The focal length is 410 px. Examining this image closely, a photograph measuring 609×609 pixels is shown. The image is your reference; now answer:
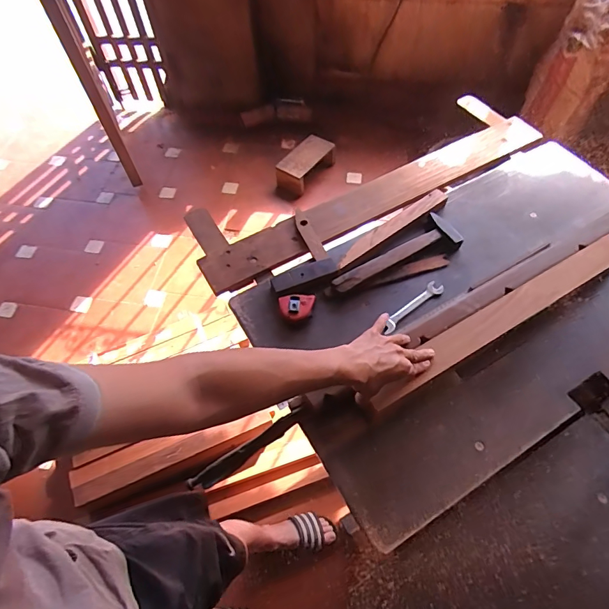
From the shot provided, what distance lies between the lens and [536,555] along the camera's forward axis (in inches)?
22.29

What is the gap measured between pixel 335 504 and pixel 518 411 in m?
0.811

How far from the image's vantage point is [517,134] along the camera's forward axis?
40.74 inches

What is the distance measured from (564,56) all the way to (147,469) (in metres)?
2.189

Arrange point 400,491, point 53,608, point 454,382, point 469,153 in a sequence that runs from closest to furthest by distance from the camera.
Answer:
point 53,608
point 400,491
point 454,382
point 469,153

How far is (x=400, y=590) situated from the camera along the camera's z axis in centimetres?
54.0

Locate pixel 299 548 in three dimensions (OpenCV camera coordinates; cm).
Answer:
(-1.4, 71.9, 122.0)

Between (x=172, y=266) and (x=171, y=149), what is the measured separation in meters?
0.687

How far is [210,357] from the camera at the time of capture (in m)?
0.413

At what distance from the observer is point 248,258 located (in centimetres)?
85.4

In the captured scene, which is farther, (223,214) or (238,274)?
(223,214)

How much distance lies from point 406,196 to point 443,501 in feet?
2.067

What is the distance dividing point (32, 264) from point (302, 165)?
1.252 metres

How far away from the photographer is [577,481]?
2.095ft

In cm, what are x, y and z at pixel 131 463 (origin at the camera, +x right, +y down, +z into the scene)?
(-51.5, 47.3, 123.5)

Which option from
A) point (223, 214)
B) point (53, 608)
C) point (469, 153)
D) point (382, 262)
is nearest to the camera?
point (53, 608)

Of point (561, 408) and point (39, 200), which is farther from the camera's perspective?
point (39, 200)

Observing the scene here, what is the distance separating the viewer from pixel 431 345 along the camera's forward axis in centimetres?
68.2

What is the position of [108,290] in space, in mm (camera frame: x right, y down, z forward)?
(-828, -58, 1749)

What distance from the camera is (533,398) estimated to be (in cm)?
67.4

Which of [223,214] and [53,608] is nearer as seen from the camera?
[53,608]

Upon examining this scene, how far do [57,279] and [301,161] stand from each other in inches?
46.25

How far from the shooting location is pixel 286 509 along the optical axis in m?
1.304
